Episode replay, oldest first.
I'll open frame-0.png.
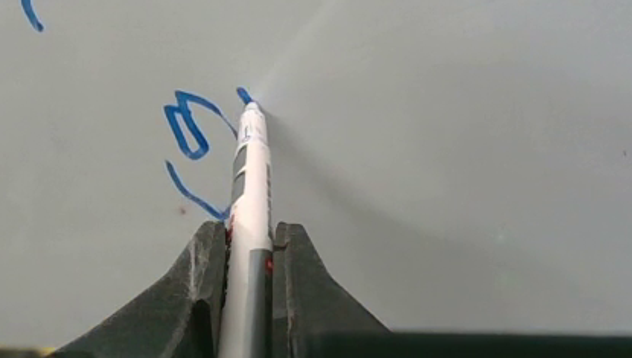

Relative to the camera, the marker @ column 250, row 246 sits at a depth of 12.8 cm.
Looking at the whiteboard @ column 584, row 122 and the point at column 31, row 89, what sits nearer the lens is the whiteboard @ column 584, row 122.
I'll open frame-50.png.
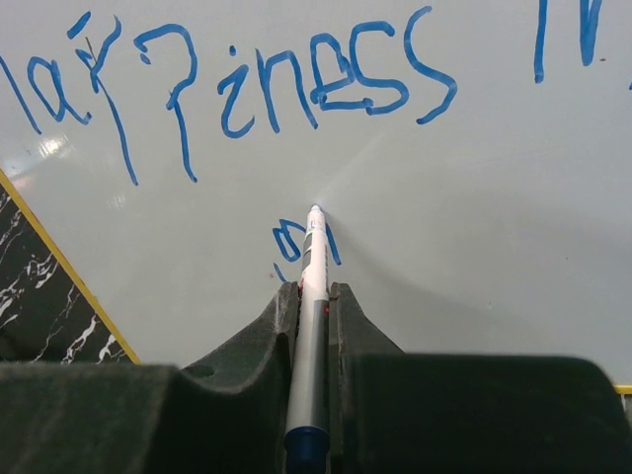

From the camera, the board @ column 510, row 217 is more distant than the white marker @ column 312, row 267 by 2.5 cm.
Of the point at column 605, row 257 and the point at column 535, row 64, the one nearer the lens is the point at column 535, row 64.
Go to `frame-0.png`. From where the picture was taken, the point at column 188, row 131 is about 20.9 cm away.
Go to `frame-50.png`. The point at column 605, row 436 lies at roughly 3.0 cm from the camera.
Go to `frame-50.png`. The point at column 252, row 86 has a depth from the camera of 17.8 cm.
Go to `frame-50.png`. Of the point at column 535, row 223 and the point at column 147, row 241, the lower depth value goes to the point at column 535, row 223.
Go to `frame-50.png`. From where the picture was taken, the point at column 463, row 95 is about 15.5 cm away.
